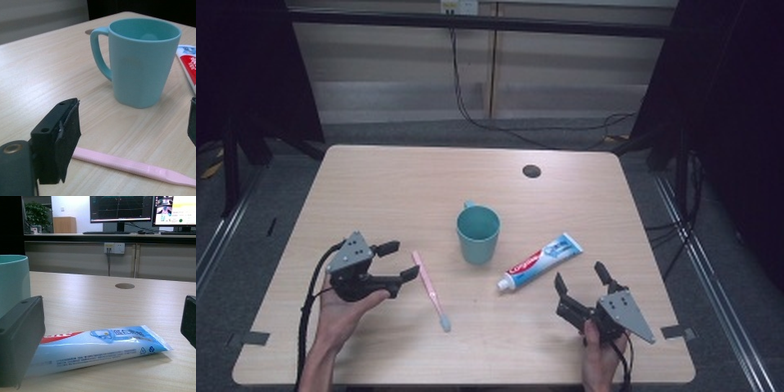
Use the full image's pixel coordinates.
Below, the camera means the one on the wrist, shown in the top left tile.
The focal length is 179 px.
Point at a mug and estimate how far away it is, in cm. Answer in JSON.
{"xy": [144, 62], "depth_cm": 19.7}
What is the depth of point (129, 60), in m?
0.20
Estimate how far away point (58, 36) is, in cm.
44.8
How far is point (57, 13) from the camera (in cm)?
147.7
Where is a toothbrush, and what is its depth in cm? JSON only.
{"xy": [140, 168], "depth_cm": 17.9}
